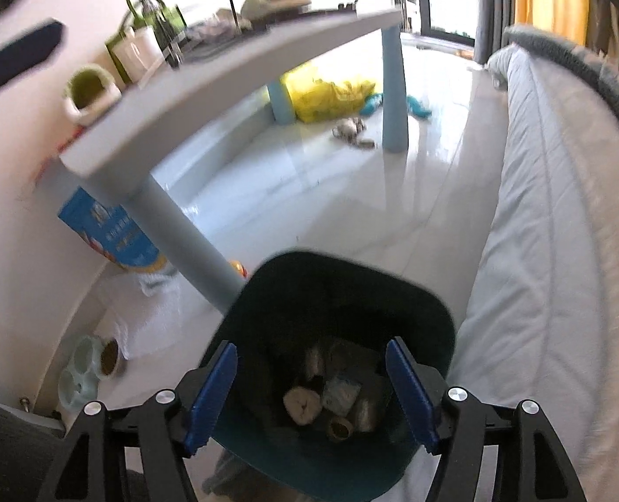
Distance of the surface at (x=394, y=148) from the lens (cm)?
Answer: 76.7
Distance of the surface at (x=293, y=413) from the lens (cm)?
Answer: 40.1
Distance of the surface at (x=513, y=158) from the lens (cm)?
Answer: 30.7
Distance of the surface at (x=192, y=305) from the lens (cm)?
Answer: 60.7
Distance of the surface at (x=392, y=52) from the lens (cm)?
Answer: 52.2
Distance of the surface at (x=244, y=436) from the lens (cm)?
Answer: 24.7
